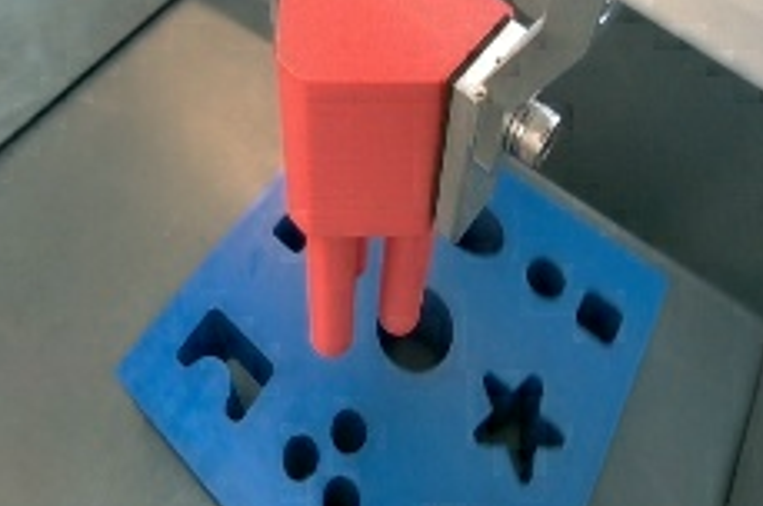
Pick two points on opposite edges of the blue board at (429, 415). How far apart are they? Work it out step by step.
Physical span ~ 24.2 cm
Opposite edges: (162, 316), (596, 478)
Span in the image = sqrt((596 - 162)**2 + (478 - 316)**2) = 463 px
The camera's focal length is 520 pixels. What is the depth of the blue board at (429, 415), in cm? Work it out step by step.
Distance = focal length * physical span / span in the image = 520 * 24.2 / 463 = 27.2 cm
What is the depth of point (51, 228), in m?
0.395
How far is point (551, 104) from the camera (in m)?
0.373
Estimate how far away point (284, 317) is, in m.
0.299
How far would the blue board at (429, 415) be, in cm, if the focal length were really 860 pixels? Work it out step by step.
Distance = focal length * physical span / span in the image = 860 * 24.2 / 463 = 45.0 cm
